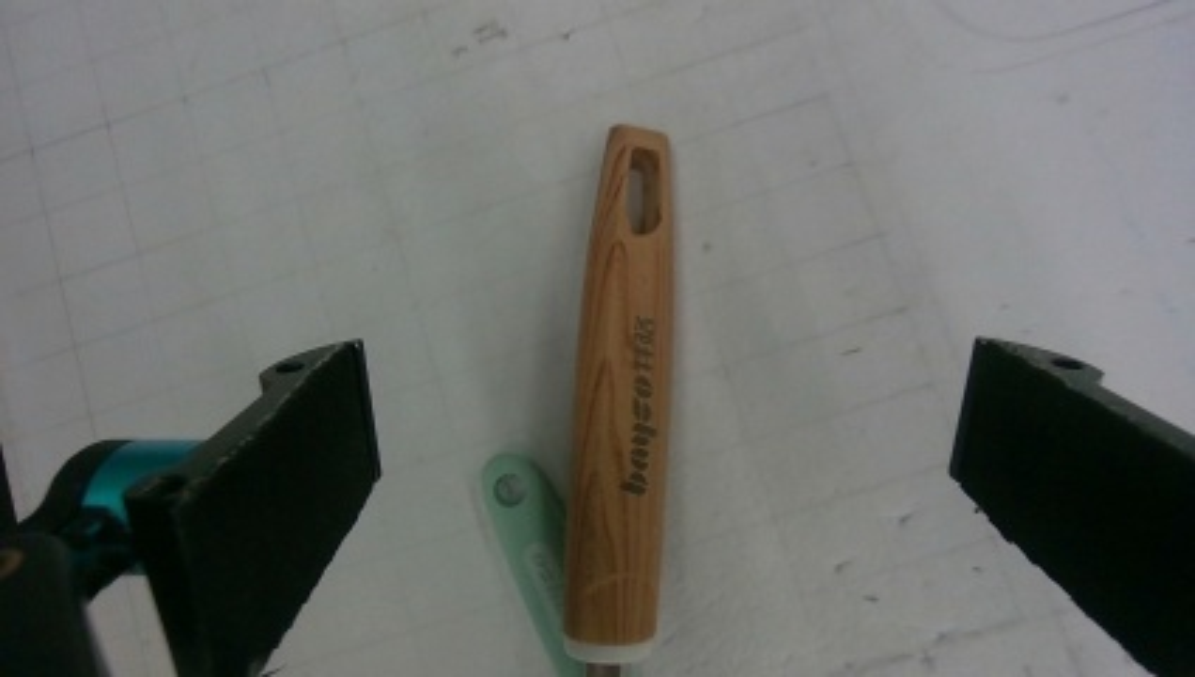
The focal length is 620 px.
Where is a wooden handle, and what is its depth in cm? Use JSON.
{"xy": [629, 410], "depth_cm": 13.3}
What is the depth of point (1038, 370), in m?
0.08
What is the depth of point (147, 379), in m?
0.16
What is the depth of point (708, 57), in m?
0.16
